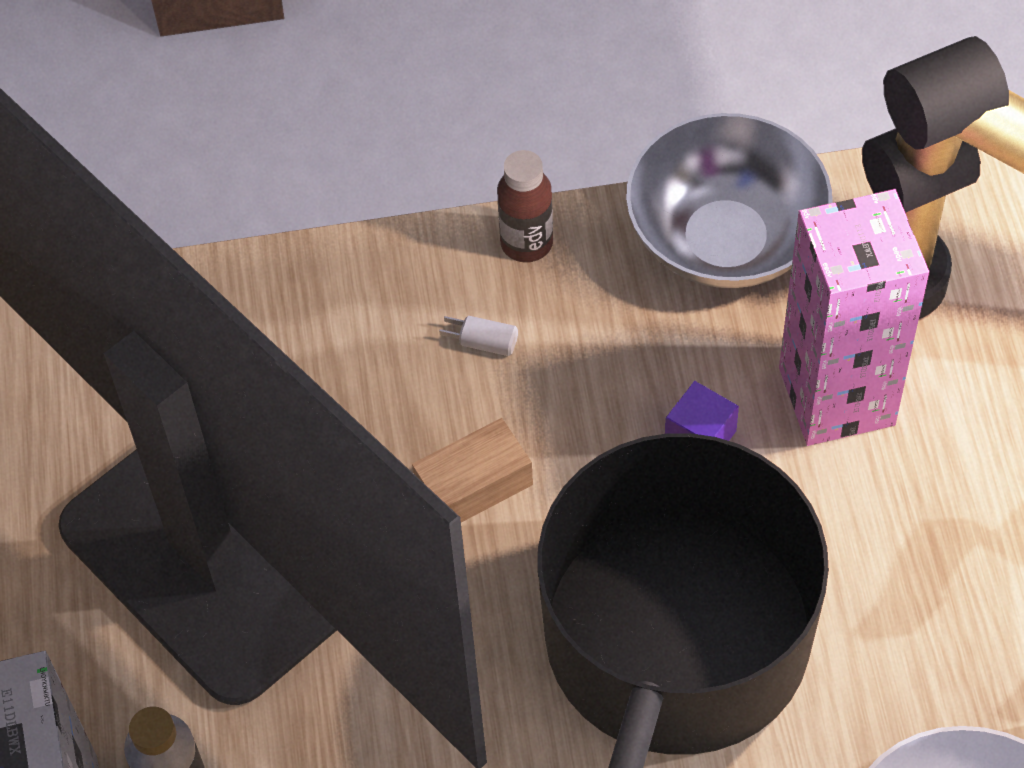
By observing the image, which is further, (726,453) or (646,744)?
(726,453)

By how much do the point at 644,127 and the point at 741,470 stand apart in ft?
4.64

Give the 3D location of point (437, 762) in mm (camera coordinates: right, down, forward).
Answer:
(-53, 268, 1656)

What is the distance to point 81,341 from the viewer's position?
1662 mm

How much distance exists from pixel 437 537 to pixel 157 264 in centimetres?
24.4

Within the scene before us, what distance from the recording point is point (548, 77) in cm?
307.6

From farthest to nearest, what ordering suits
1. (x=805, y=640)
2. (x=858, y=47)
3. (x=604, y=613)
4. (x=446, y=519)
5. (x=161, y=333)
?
1. (x=858, y=47)
2. (x=604, y=613)
3. (x=805, y=640)
4. (x=161, y=333)
5. (x=446, y=519)

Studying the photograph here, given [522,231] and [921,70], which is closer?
[921,70]

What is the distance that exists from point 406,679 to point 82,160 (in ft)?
5.33

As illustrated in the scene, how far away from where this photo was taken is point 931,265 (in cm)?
181.8

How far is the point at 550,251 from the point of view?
73.96 inches

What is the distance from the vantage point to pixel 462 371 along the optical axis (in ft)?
5.98

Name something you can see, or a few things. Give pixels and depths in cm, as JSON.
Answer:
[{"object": "box", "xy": [851, 316], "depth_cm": 162.9}, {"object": "monitor", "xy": [229, 464], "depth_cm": 155.7}]

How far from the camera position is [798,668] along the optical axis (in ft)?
5.32

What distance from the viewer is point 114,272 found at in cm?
146.8

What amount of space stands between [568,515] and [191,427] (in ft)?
0.95

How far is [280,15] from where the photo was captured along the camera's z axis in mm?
3129

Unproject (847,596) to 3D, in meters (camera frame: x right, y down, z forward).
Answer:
(0.246, 0.156, 1.712)
